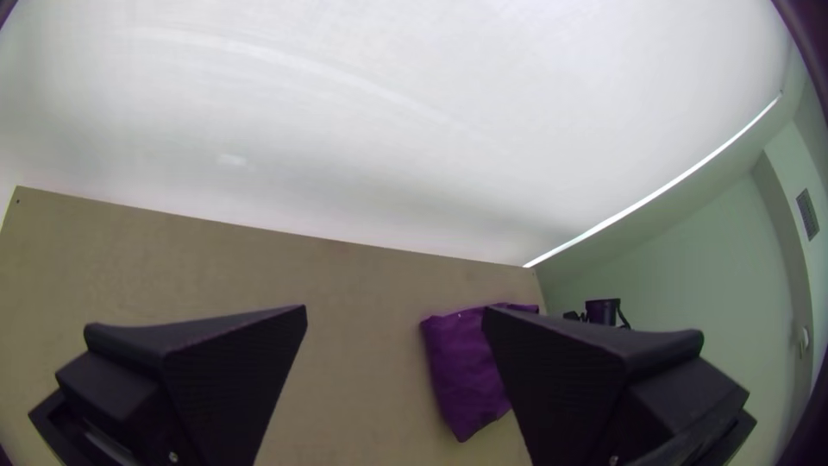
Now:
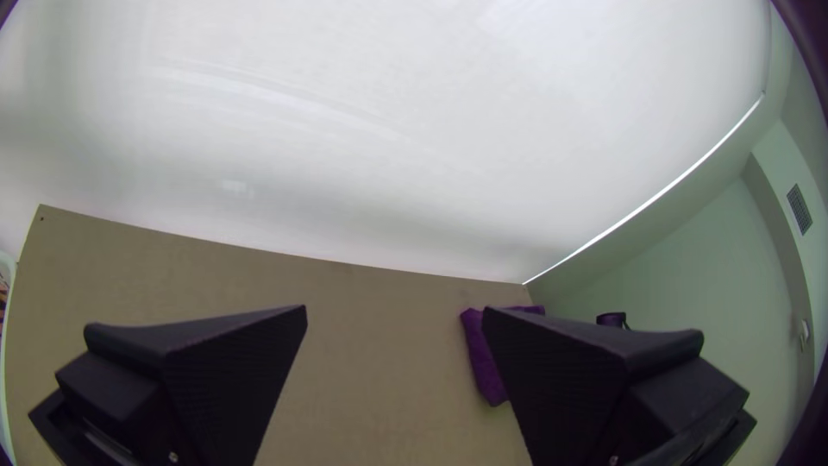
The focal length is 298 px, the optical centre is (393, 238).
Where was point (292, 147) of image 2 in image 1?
[282, 111]
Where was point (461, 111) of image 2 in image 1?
[476, 76]
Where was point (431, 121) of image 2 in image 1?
[443, 84]
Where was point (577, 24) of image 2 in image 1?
out of view
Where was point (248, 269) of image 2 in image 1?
[233, 249]
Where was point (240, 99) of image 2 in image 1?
[221, 56]
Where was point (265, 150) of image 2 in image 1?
[251, 115]
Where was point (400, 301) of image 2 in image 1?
[400, 284]
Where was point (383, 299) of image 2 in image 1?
[382, 281]
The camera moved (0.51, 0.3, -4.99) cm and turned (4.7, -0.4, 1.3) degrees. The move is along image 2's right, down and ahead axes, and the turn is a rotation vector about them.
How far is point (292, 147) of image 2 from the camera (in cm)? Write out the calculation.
In image 1: (282, 111)
Lens distortion: too large to triangulate
Estimated depth ≈ 35.7 cm
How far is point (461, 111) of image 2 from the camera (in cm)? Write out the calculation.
In image 1: (476, 76)
Lens distortion: too large to triangulate
Estimated depth ≈ 36.2 cm
